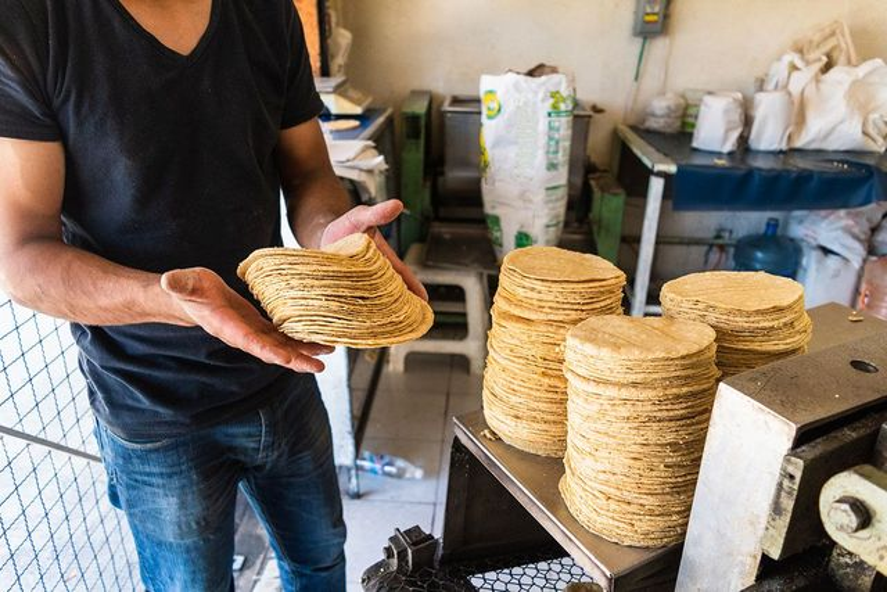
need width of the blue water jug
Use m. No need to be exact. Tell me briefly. About 0.3 m.
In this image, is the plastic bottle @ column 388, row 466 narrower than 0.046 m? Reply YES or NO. NO.
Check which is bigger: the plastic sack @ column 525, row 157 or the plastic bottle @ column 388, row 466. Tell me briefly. The plastic sack is bigger in reality.
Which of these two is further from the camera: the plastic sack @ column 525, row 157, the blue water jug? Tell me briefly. The blue water jug, it's more distant.
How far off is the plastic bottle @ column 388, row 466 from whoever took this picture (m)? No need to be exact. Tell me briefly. Estimated at 3.0 m.
